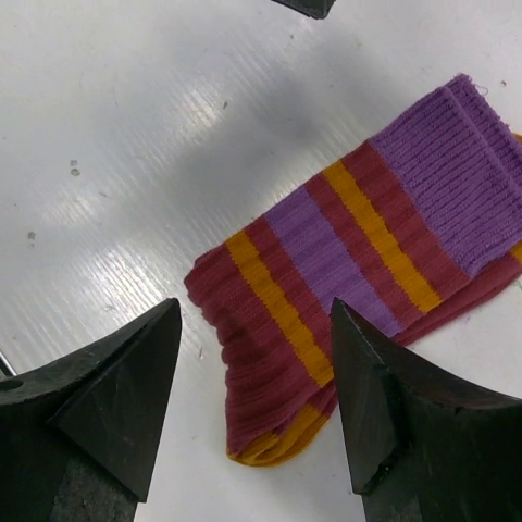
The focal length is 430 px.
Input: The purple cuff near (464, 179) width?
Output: Around 7.4 cm, I'd say.
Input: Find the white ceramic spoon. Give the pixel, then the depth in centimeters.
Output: I can't answer that: there isn't a white ceramic spoon in the photo.
